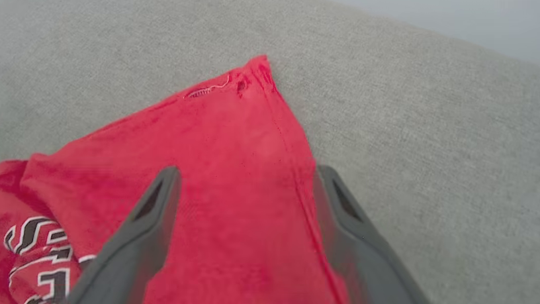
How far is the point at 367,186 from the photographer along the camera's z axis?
24.4 cm

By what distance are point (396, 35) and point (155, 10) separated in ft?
0.89

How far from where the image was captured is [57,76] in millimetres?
339

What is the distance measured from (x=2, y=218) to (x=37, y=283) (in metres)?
0.07

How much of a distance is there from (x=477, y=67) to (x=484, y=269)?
179 mm

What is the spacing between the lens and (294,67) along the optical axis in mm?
310

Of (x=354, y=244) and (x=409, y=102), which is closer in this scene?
(x=354, y=244)

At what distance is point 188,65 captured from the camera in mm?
323

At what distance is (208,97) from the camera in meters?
0.30

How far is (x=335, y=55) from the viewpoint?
0.32 metres

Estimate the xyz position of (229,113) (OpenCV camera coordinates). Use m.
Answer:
(-0.036, -0.035, 0.287)

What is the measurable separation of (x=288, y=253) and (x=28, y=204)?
0.21 m

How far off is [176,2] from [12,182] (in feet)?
0.87

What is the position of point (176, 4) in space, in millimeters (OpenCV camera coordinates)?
(-113, -179, 380)

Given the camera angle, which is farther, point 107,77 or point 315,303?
point 107,77

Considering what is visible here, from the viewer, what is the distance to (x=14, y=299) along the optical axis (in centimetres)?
21.5

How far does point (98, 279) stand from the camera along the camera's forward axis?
6.5 cm

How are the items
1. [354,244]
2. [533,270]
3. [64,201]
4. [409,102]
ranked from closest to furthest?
1. [354,244]
2. [533,270]
3. [64,201]
4. [409,102]

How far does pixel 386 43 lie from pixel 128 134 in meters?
0.26

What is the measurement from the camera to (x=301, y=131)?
271 millimetres

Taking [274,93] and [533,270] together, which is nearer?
[533,270]

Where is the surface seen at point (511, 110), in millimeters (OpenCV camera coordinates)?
(191, -33, 272)

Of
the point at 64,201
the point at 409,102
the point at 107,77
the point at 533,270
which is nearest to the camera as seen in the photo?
the point at 533,270
